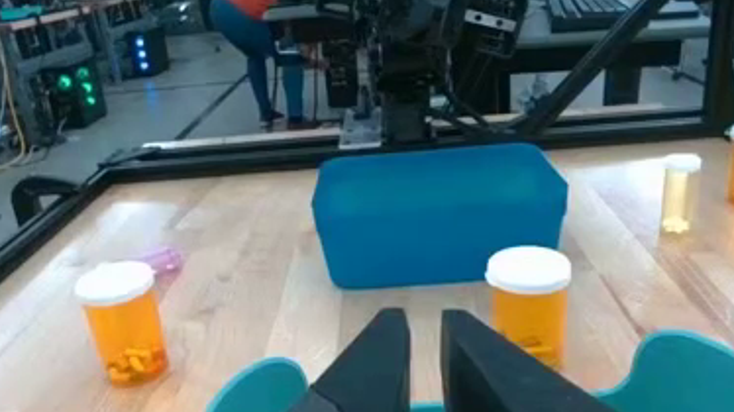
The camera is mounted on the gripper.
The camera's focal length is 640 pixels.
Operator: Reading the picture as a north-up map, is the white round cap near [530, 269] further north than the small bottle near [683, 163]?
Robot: No.
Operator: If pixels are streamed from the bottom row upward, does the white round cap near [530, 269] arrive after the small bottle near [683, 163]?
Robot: No.
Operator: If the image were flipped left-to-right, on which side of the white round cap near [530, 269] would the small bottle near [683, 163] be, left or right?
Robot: Left.
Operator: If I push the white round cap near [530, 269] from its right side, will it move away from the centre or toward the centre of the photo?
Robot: Toward the centre.
